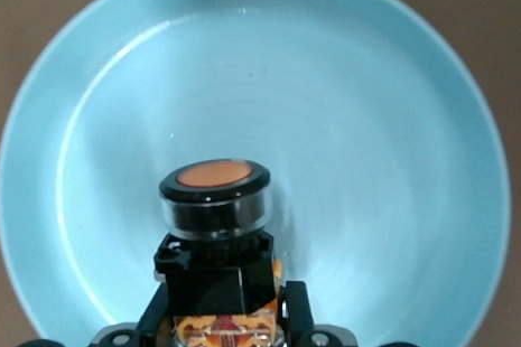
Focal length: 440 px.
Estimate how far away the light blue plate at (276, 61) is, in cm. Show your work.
Actual size ≈ 18.0 cm
Opposite edges: (1, 148), (504, 163)
Size in the image = √((504 - 1)² + (163 - 148)²) = 503 px
Distance = focal length · actual size / size in the image = 440 · 18.0 / 503 = 15.7 cm
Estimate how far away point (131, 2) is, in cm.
15.1
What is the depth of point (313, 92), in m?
0.161
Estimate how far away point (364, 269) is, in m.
0.172
